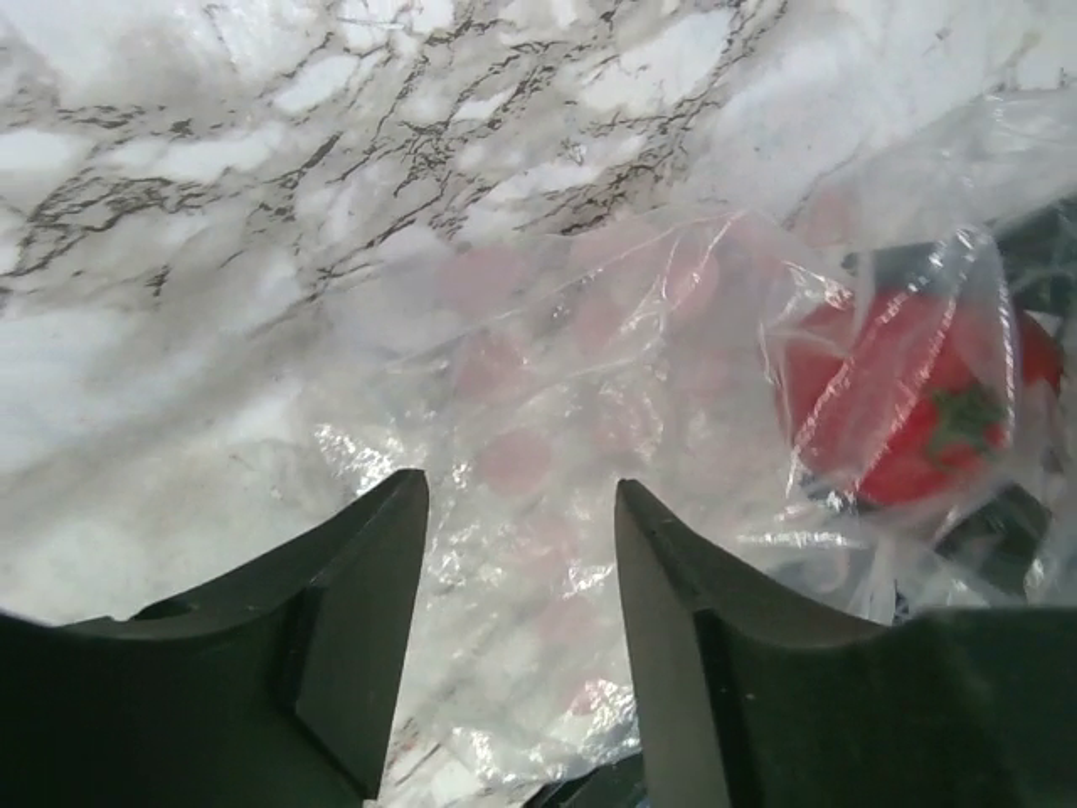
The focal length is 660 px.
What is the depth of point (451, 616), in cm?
25.1
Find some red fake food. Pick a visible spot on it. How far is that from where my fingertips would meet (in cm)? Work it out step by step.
Where the fingertips would meet: pixel (514, 495), depth ≈ 14.9 cm
Red fake food: pixel (896, 404), depth ≈ 19.5 cm
Forward = object depth - fingertip depth = 19.5 - 14.9 = 4.6 cm
Right of the fingertips ≈ 11.1 cm
Down from the fingertips ≈ -2.1 cm
Distance = √(forward² + right² + down²) = √(4.6² + 11.1² + (-2.1)²) = 12.2 cm
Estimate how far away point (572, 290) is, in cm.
23.6
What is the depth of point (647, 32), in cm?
22.1
